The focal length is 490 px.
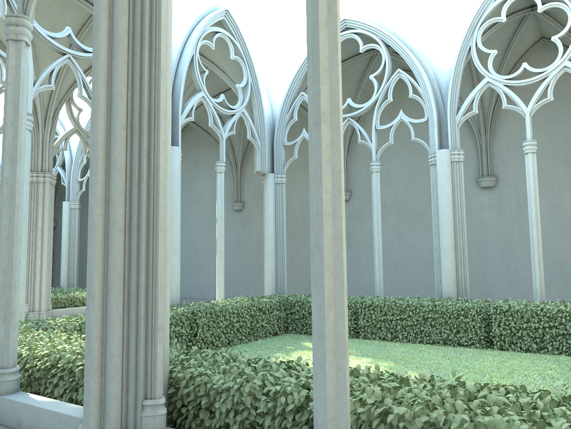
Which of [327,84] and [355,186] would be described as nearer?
[327,84]

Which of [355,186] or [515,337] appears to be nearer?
[515,337]

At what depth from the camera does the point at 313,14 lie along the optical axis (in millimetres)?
2758

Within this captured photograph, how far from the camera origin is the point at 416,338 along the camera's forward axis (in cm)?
986

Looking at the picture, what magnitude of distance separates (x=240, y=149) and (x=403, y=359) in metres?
12.3

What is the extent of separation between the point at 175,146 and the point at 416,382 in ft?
25.8

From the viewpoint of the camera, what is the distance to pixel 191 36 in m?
10.9

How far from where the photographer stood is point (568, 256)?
1300cm

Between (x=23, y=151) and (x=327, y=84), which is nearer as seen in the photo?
(x=327, y=84)

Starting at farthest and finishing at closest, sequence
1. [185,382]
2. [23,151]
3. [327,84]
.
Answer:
[23,151] → [185,382] → [327,84]

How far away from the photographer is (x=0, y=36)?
38.9ft

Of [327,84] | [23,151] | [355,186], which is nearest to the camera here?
[327,84]

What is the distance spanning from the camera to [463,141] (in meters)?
14.7

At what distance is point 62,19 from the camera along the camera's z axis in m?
11.7

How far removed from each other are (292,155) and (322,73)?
609 inches

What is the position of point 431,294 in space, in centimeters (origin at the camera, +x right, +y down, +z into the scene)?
(440, 241, 1492)

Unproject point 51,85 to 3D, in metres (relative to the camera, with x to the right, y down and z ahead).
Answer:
(-3.82, -2.09, 8.05)

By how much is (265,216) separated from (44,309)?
19.5ft

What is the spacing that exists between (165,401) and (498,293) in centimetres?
1258

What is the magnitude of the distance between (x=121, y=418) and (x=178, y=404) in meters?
0.47

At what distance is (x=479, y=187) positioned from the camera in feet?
47.2

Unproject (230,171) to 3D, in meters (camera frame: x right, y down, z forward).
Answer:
(-2.21, -1.70, 19.74)

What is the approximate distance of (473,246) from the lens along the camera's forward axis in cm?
1434
